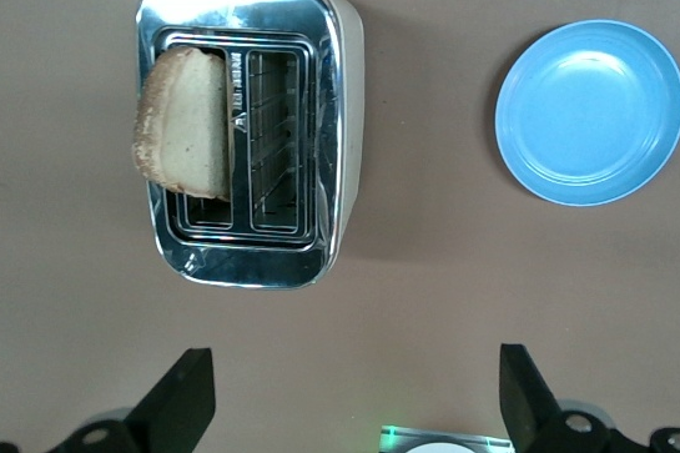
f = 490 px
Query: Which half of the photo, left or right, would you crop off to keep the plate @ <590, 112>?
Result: Left
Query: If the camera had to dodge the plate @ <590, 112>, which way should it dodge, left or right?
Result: Left
